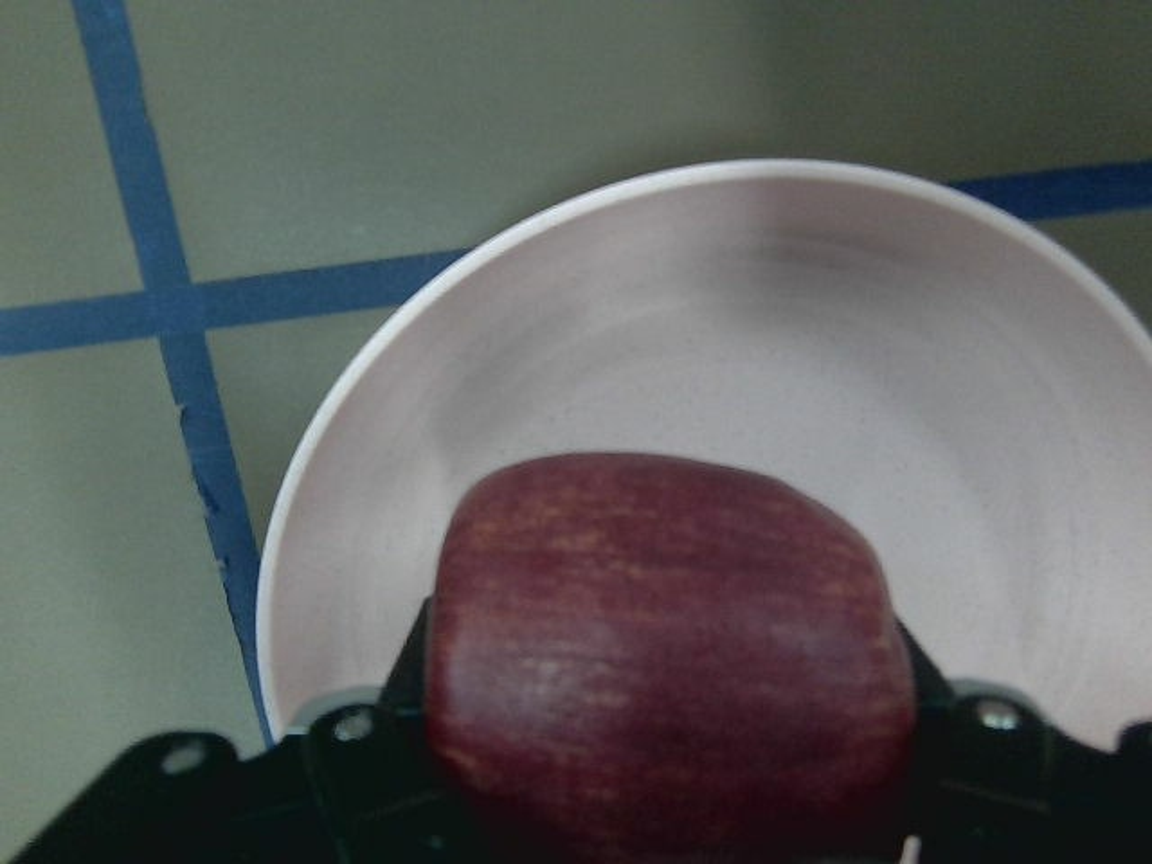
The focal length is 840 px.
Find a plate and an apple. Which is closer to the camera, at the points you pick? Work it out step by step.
Plate: at (850, 332), depth ≈ 17.8 cm
Apple: at (670, 670), depth ≈ 10.7 cm
Comparison: 10.7 < 17.8
Closer to the camera: apple
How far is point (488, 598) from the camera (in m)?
0.112
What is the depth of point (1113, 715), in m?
0.190
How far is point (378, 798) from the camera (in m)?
0.094
